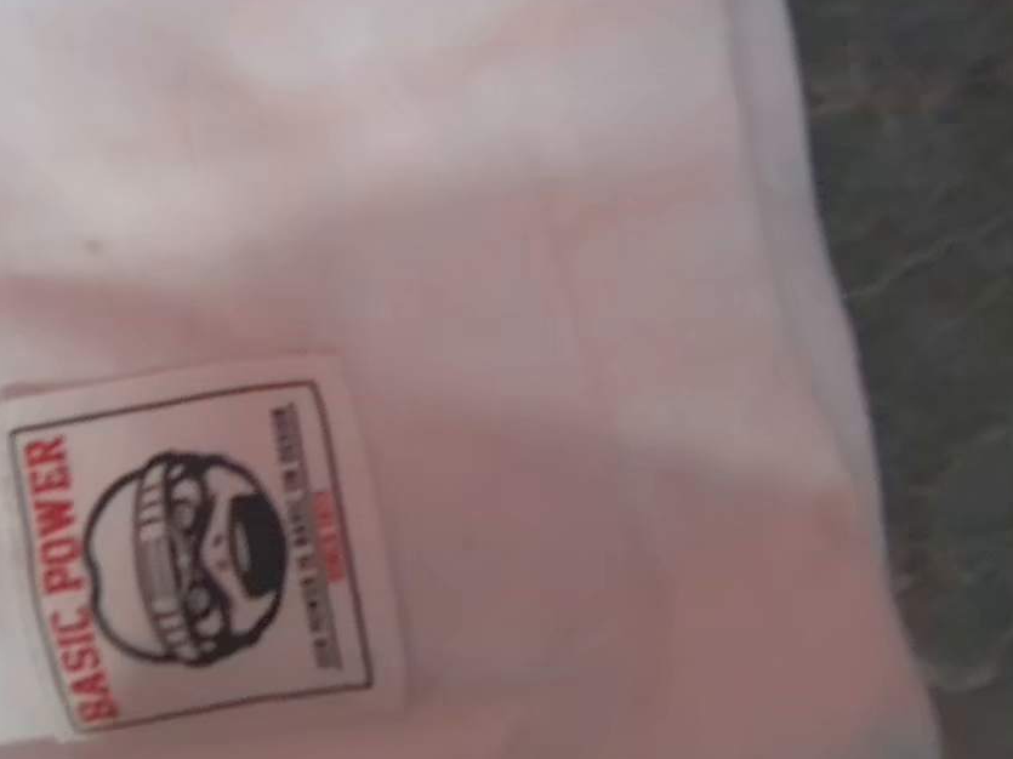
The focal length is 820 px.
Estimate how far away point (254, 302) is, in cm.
9.8
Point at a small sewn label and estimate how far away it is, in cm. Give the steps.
Location: (193, 523)
Edges: (19, 570), (377, 526)
Size in pixels = sqrt((377 - 19)**2 + (570 - 526)**2) = 361 px
True size ~ 4.3 cm
Distance from the camera = focal length * true size / size in pixels = 820 * 4.3 / 361 = 9.8 cm
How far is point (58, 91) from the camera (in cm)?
9.8
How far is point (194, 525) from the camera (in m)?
0.098
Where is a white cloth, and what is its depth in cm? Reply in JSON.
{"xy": [282, 43], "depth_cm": 9.7}
